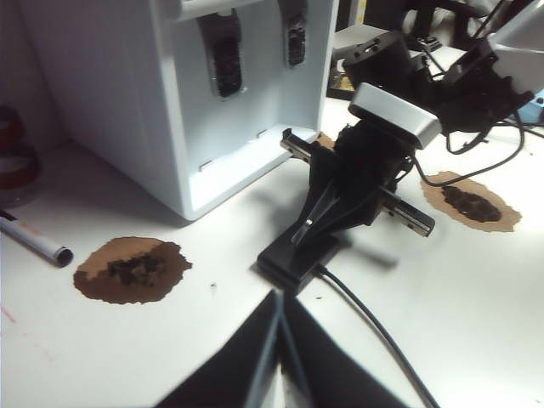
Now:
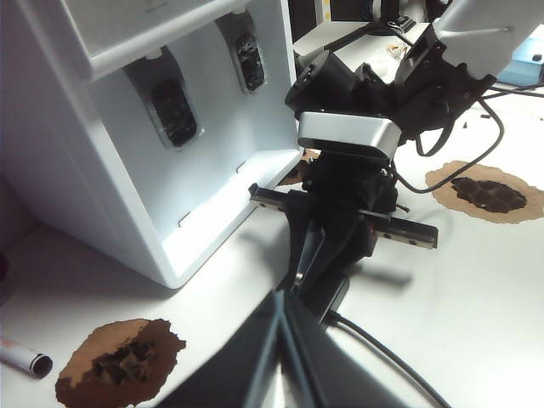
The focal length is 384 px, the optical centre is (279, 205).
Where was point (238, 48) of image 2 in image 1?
[290, 26]
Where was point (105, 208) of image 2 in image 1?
[150, 135]
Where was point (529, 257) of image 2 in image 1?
[491, 259]
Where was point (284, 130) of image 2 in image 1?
[307, 109]
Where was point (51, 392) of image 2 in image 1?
[69, 279]
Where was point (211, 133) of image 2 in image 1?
[248, 94]
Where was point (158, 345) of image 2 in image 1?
[167, 262]
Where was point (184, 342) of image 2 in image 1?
[190, 263]
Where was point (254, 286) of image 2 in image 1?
[257, 233]
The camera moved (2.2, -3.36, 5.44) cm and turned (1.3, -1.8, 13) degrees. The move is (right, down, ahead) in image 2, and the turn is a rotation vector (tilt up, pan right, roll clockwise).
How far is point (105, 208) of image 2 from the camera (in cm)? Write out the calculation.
Match in image 1: (150, 135)
Lens distortion: small
Corrected for the turn = (150, 135) rotated by (-1.3, 1.8, -13) degrees = (152, 174)
Shift in x = 152 - 105 = 47 px
Pixels from centre = 152 - 279 = -127 px
Depth = (focal length · move right - pixels from centre · move ahead) / shift = (384 · 2.2 - (-127) · 5.44) / 47 = (844.8 - (-690.88)) / 47 = 1535.68 / 47 = 32.7 cm
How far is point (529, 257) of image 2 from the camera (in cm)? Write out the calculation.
Match in image 1: (491, 259)
Lens distortion: small
Corrected for the turn = (491, 259) rotated by (-1.3, 1.8, -13) degrees = (515, 217)
Shift in y = 217 - 257 = -40 px
Pixels from centre = 217 - 205 = 12 px
Depth = (focal length · move down - pixels from centre · move ahead) / shift = (384 · (-3.36) - 12 · 5.44) / (-40) = (-1290.24 - 65.28) / (-40) = -1355.52 / (-40) = 33.9 cm
